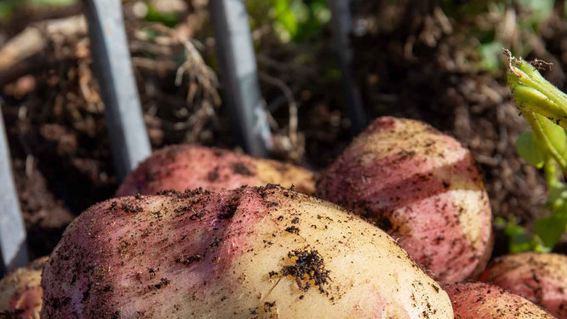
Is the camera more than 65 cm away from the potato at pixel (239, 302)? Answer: no
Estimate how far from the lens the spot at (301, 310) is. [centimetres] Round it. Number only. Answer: 36
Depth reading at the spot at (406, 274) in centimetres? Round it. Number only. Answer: 38
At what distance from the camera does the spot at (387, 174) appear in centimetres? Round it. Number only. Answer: 43
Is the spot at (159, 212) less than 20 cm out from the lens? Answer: no
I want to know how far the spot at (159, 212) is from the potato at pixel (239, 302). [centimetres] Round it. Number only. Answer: 5
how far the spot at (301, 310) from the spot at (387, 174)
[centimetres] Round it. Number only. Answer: 9
